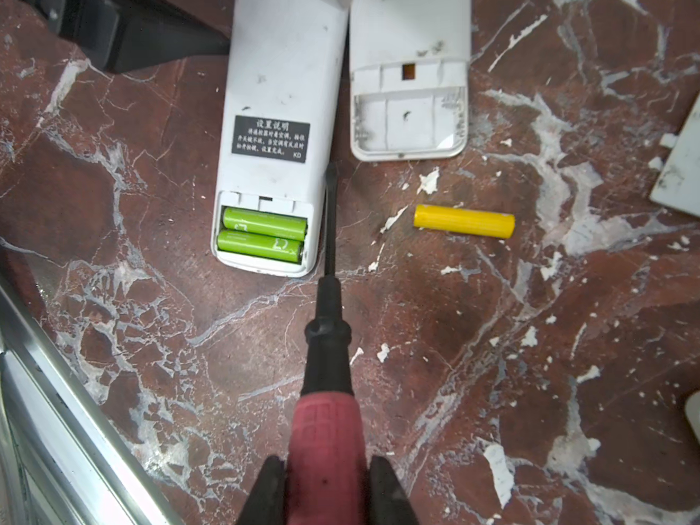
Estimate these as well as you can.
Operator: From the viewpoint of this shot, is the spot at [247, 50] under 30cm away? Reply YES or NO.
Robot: YES
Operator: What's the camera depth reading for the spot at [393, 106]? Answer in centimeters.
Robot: 17.1
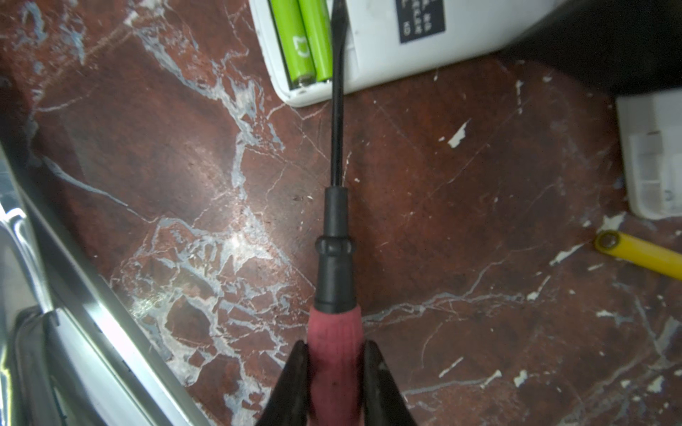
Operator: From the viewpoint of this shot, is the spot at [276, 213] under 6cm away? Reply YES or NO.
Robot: NO
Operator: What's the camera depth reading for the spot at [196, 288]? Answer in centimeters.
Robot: 12.1
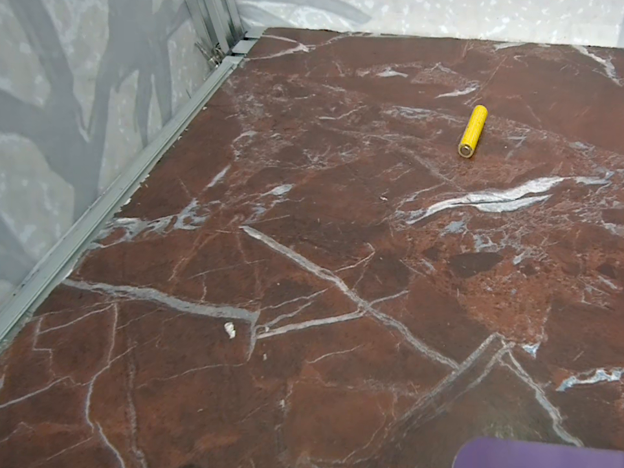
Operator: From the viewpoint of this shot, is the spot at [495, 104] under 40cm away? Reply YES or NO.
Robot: YES
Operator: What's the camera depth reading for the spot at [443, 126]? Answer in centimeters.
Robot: 29.2
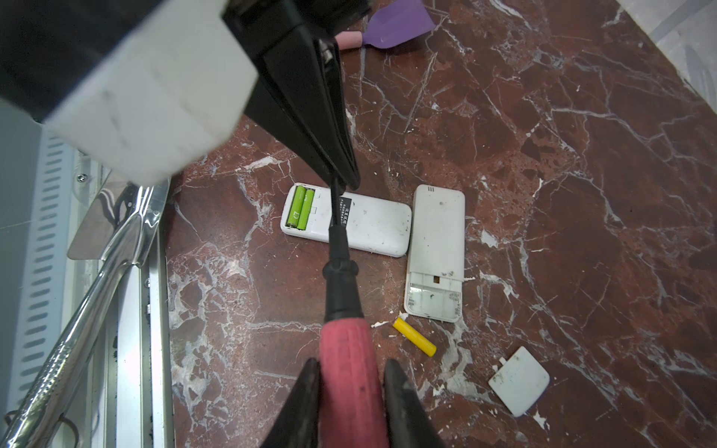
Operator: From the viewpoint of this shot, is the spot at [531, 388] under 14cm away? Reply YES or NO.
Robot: NO
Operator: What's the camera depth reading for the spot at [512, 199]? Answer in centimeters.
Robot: 29.2
